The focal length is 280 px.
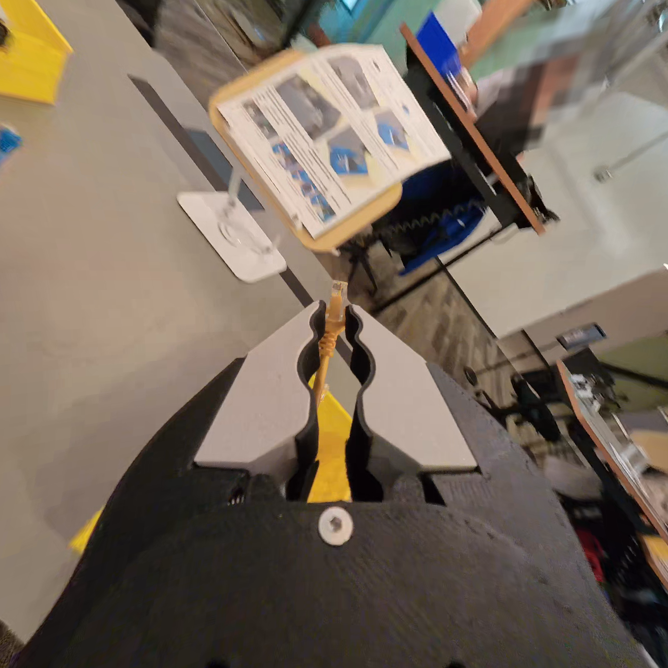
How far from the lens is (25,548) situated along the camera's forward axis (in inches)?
9.96

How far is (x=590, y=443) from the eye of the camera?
178.4 cm

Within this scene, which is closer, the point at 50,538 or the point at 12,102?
the point at 50,538

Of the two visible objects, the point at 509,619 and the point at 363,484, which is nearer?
the point at 509,619

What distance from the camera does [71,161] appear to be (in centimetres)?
45.4

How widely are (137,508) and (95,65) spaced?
36.42 inches

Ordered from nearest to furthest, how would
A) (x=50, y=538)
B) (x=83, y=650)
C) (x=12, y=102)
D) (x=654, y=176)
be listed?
(x=83, y=650)
(x=50, y=538)
(x=12, y=102)
(x=654, y=176)

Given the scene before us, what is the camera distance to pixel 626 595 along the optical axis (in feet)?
8.047

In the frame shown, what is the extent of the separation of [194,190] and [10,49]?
0.910ft

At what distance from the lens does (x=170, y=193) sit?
22.20 inches

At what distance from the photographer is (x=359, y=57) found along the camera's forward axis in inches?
22.53

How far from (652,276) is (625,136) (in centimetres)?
248.0

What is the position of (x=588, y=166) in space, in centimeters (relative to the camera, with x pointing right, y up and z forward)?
(302.8, 198.9, 333.4)

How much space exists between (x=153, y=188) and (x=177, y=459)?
0.651 meters

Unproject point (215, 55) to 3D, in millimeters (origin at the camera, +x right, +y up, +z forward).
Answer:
(-1085, 2547, 2566)

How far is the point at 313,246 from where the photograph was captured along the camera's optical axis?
51.5 centimetres

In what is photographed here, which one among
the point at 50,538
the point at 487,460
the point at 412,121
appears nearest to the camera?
the point at 487,460

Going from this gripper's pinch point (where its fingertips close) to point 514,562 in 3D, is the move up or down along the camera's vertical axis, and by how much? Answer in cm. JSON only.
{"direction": "down", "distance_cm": 5.2}

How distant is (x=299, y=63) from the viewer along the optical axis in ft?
1.711

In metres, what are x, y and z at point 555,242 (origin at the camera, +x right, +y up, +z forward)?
(2.962, 1.224, 3.743)

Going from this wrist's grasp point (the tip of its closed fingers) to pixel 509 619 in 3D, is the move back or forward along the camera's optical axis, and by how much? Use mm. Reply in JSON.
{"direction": "back", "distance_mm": 113}

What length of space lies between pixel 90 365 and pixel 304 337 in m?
0.379

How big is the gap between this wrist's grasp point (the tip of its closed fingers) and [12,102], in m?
0.668

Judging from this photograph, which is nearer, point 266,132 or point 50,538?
point 50,538

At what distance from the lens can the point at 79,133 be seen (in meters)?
0.488

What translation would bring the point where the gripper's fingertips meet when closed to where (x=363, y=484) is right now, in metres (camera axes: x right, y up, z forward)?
(0.034, -0.192, 0.177)

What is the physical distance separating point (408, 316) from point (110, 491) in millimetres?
2729
